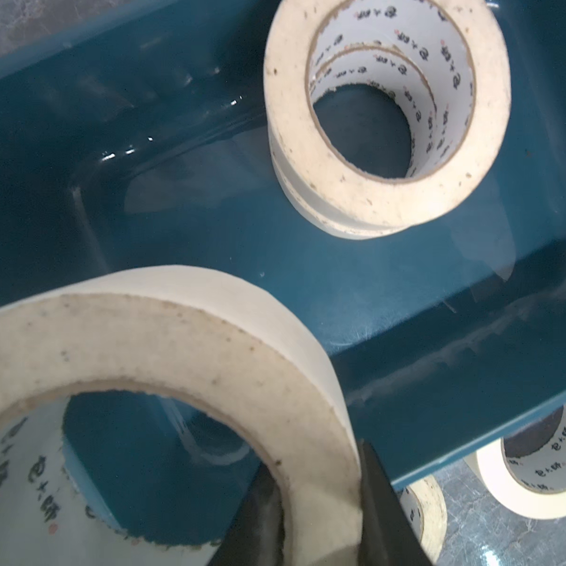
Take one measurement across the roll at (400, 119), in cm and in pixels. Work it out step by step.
Physical size ~ 11.2 cm
Edges: (268, 119), (508, 119)
Apparent size = 508 - 268 = 240 px
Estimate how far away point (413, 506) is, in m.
0.21
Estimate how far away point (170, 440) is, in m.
0.21
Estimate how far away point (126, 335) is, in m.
0.06
